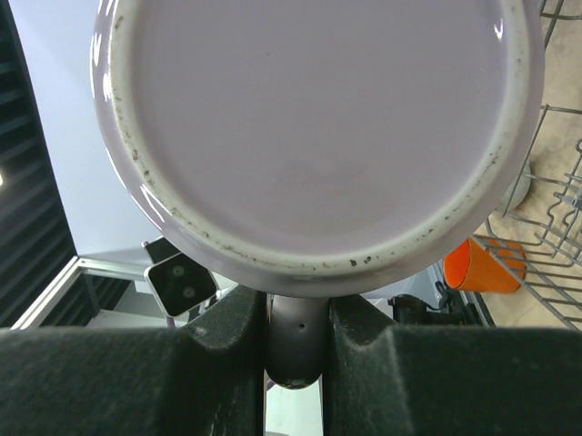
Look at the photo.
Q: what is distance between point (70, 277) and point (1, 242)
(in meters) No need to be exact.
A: That's roughly 2.17 m.
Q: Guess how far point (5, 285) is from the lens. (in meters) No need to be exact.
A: The camera is 2.63 m from point (5, 285).
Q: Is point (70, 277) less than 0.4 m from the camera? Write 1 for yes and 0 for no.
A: 0
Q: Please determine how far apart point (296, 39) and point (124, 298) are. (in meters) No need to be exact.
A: approx 4.41 m
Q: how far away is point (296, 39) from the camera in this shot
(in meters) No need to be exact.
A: I'd say 0.09 m.
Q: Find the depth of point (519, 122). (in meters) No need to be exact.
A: About 0.08 m from the camera.
